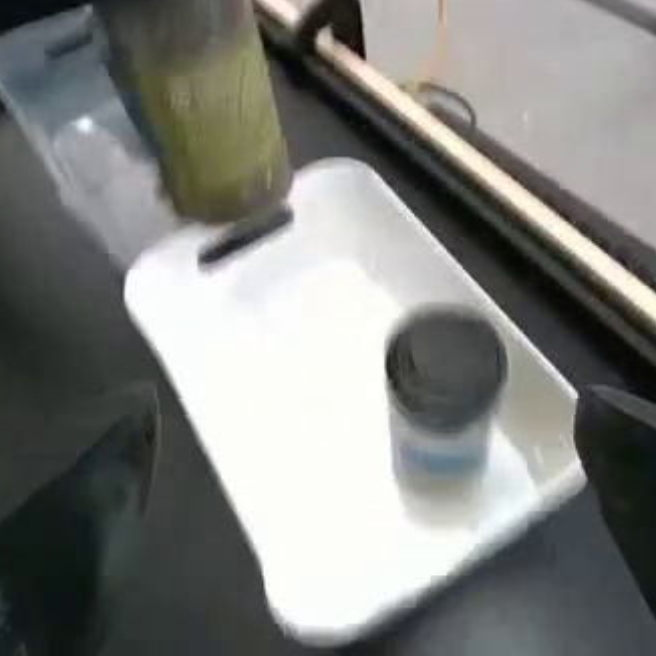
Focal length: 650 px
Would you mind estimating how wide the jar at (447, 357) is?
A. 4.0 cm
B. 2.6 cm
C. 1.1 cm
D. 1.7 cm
A.
